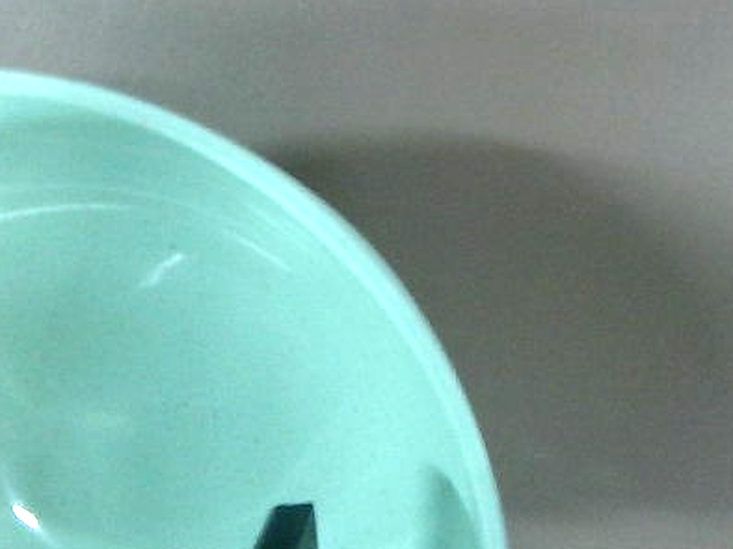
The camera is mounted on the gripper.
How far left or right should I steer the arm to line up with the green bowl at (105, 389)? Approximately 3.6 inches left.
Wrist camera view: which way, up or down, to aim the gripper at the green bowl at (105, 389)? Up, in its own frame.
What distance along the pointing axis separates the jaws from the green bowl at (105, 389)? Around 1.2 inches to go.
